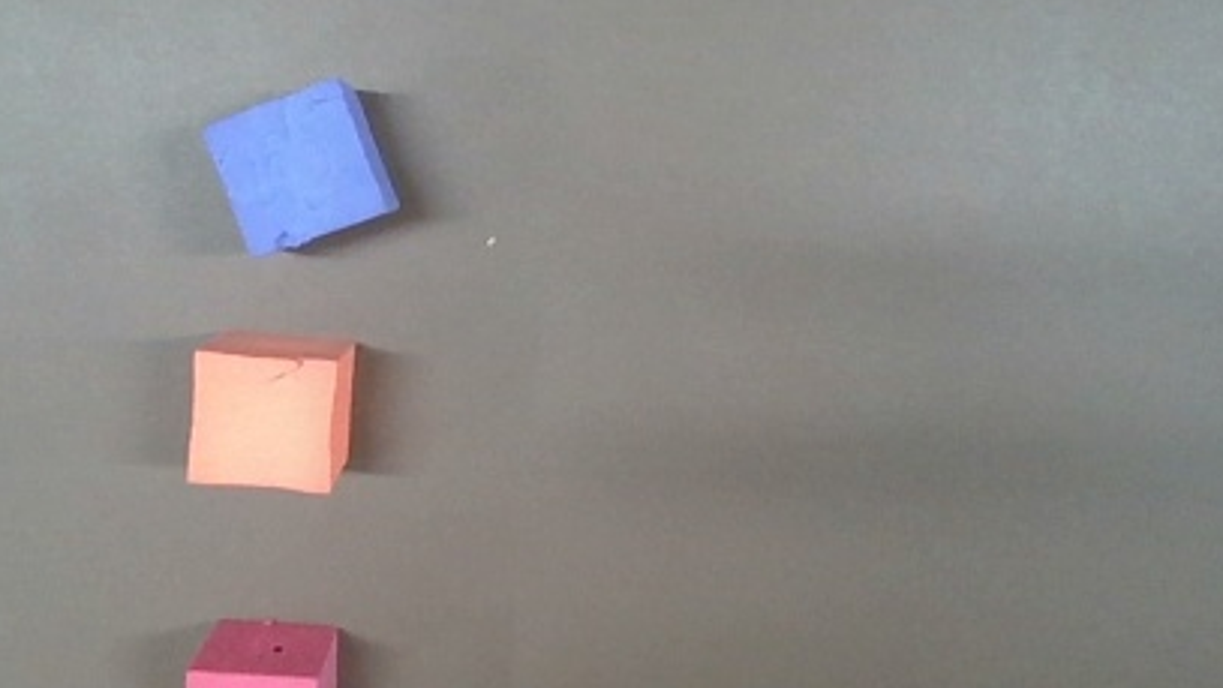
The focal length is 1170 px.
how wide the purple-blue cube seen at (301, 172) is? Around 0.064m across.
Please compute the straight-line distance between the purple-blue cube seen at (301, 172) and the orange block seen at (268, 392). 0.094m or so.
